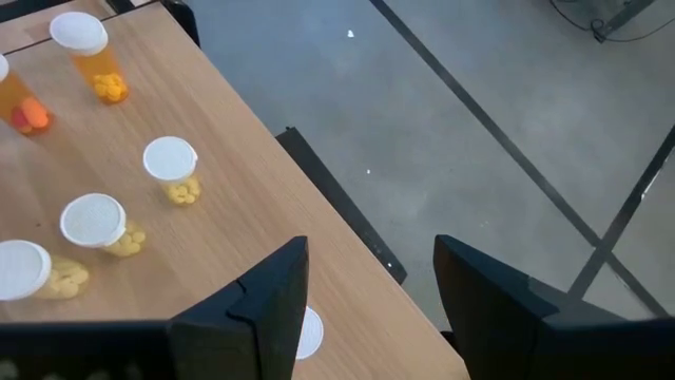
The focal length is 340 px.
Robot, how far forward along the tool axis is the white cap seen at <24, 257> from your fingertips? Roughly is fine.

~0.04 m

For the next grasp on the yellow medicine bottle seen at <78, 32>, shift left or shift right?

left

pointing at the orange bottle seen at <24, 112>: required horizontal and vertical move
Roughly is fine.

left by 0.21 m, up by 0.03 m

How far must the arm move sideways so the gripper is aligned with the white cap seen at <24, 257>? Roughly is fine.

left by 0.16 m

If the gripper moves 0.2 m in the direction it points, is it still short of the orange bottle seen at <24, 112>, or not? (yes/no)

no

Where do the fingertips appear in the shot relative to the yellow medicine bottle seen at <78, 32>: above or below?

below

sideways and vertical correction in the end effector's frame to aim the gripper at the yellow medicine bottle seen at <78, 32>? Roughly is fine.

left by 0.16 m, up by 0.07 m

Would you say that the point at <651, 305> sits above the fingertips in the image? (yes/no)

no

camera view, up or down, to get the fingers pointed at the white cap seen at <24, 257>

down

